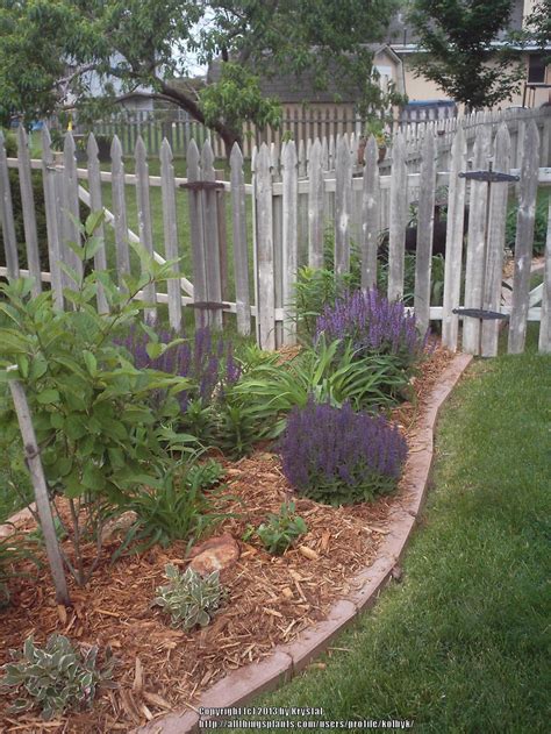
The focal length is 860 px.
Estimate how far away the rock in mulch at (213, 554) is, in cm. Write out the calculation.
Opposite edges: (189, 567), (235, 539)
Physical span ≈ 21.0 cm
Span in pixels = √((235 - 189)² + (567 - 539)²) = 54 px
Distance from the camera = focal length · physical span / span in pixels = 860 · 21.0 / 54 = 334.4 cm
